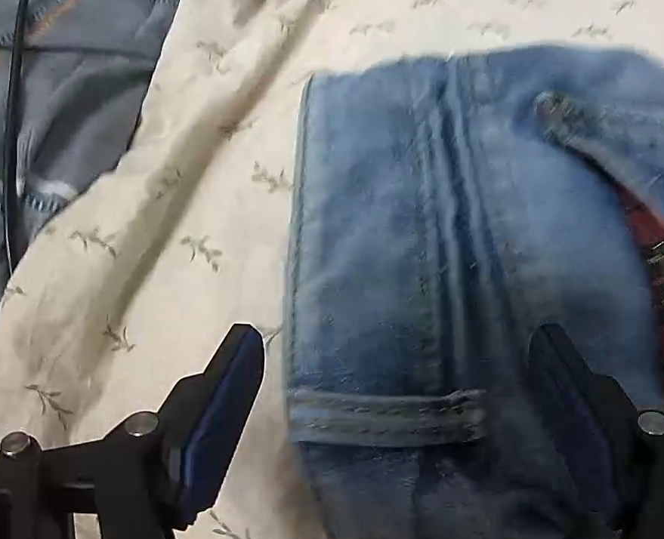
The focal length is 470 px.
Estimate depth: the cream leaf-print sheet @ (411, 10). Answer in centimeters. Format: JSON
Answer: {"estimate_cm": 25.7}
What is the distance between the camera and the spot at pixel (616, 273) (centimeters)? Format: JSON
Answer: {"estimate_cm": 11.7}
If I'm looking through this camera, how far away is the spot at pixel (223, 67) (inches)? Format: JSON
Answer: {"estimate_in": 9.3}
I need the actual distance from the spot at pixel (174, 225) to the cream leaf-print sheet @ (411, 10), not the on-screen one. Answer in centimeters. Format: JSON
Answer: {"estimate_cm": 19.5}
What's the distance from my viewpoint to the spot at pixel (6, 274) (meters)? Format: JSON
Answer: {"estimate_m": 0.175}
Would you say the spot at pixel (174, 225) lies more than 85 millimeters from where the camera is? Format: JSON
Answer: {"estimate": true}
